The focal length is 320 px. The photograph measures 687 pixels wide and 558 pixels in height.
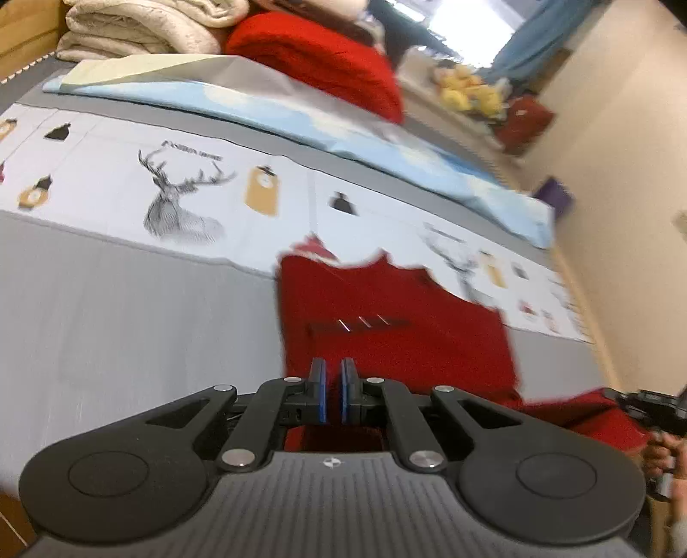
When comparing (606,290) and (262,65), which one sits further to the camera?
(606,290)

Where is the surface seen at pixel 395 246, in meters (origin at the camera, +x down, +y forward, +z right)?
(-0.080, 0.611, 0.117)

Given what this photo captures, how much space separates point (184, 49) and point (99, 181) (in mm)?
459

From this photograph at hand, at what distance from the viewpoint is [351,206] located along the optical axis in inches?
24.68

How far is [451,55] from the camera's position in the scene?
0.774m

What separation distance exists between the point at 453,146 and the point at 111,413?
1.515m

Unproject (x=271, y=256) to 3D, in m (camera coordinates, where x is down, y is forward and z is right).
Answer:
(-0.045, 0.452, -0.090)

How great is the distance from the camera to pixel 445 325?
0.509m

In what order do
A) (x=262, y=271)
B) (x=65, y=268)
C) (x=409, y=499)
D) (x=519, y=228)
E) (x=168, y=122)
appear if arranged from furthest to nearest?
(x=519, y=228) → (x=168, y=122) → (x=262, y=271) → (x=65, y=268) → (x=409, y=499)

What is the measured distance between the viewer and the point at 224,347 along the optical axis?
1.122 feet

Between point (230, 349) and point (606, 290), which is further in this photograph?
point (606, 290)

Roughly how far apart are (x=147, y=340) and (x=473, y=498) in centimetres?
34.3

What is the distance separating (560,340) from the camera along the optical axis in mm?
741

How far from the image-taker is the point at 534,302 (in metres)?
0.779

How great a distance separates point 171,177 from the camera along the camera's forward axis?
0.450m

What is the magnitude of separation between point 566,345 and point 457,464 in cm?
95.3

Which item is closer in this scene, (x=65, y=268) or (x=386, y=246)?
(x=65, y=268)

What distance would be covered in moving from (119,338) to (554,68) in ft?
8.103

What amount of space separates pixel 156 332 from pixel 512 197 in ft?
3.975

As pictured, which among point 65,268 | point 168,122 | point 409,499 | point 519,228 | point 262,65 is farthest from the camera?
point 519,228

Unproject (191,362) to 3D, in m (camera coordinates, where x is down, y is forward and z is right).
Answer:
(0.080, 0.314, -0.153)

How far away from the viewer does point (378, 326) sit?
1.466 feet

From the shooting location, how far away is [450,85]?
1.289 m
